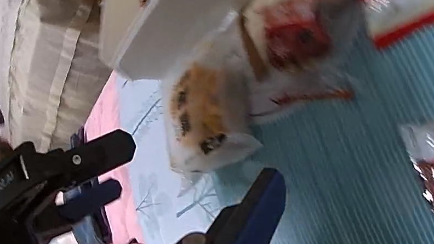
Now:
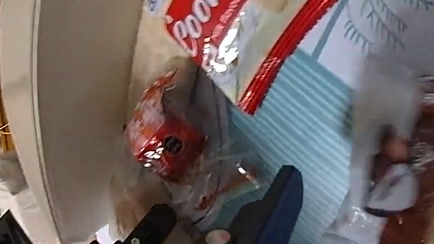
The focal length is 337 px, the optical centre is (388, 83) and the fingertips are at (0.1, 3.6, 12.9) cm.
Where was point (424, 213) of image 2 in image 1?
out of view
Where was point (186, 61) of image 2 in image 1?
out of view
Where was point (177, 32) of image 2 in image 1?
out of view
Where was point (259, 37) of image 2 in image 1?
[424, 2]
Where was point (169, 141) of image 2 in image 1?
[305, 32]
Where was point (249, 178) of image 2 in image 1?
[342, 98]
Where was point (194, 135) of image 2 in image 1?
[324, 40]
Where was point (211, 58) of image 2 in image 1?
out of view
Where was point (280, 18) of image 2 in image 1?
out of view
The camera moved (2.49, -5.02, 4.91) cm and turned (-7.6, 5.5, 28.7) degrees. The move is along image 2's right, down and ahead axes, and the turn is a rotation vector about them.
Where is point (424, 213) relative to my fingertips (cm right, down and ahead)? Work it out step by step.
Match in image 1: out of view, so can't triangulate
Depth: about 12.6 cm
Right of the camera: about 1.4 cm
Down from the camera: about 5.1 cm
Offset = (right, down, depth) - fingertips = (1.4, 5.1, 12.6) - (0.1, 3.6, 12.9) = (1.3, 1.5, -0.3) cm
Between the fingers? maybe
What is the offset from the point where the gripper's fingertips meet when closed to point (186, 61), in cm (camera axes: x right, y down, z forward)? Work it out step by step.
Match in image 1: out of view, so can't triangulate
Depth: about 15.1 cm
Right of the camera: about -10.4 cm
Down from the camera: about -1.2 cm
Offset = (right, down, depth) - fingertips = (-10.4, -1.2, 15.1) - (0.1, 3.6, 12.9) = (-10.5, -4.8, 2.2) cm
Between the fingers? no
